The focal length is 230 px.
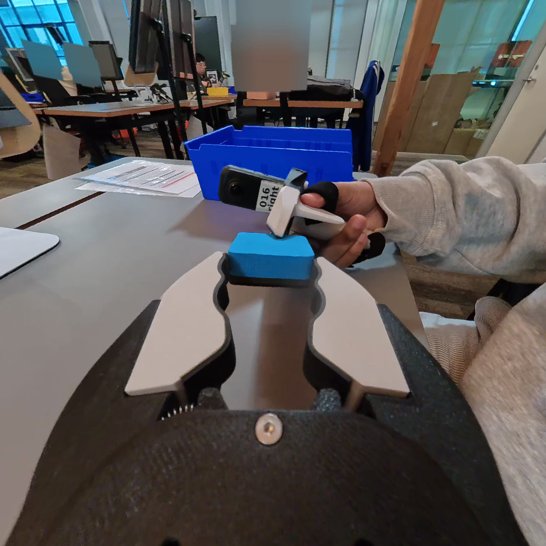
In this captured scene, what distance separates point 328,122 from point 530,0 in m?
4.61

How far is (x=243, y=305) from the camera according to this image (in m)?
0.25

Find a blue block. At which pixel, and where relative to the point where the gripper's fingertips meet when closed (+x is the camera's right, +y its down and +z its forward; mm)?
[270, 257], offset (0, 1, -17)

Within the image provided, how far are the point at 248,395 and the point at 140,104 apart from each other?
301.1 centimetres

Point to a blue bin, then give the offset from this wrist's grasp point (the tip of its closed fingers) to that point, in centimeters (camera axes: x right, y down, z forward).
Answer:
[274,159], offset (0.4, -17.4, 22.7)

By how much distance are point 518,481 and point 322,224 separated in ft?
0.78

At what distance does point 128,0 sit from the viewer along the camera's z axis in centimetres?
491.8

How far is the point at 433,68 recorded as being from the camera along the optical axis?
12.855 ft

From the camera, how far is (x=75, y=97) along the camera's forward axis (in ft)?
7.89

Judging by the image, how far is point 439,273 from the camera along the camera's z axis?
143.3cm

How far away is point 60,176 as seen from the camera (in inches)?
80.16

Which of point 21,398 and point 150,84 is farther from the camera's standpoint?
point 150,84

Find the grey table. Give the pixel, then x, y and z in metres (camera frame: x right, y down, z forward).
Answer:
(103, 266), at (-0.220, -0.009, 0.298)

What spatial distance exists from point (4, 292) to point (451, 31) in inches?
245.31

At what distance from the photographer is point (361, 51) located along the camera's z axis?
4838 millimetres

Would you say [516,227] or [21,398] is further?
[516,227]

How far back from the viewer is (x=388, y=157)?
239.2 cm

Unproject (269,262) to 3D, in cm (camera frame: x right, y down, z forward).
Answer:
(-0.2, -0.6, 12.8)

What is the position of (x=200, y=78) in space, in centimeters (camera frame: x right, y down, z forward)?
(-106.5, -285.6, 337.1)

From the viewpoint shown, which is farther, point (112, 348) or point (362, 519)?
point (112, 348)
